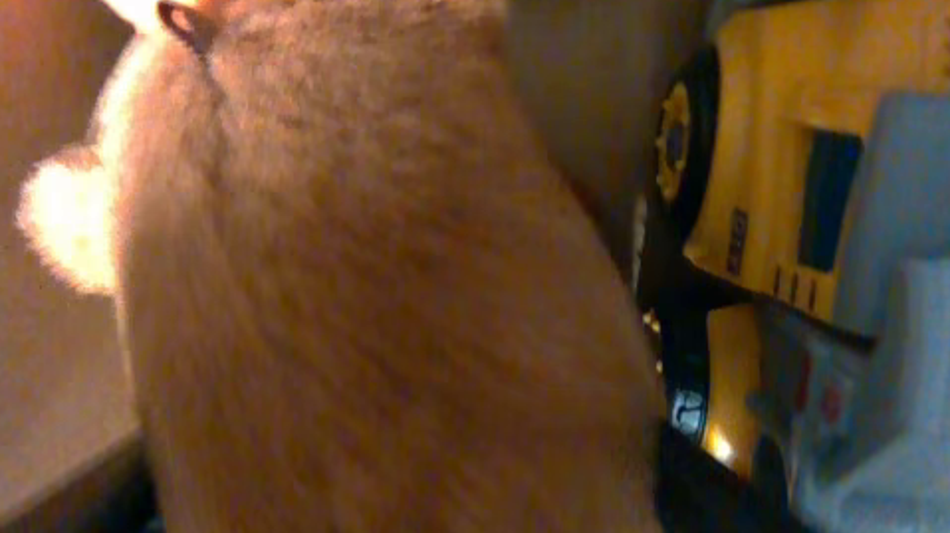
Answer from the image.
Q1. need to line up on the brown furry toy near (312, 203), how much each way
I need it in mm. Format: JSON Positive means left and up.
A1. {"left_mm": 12, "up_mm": 43}

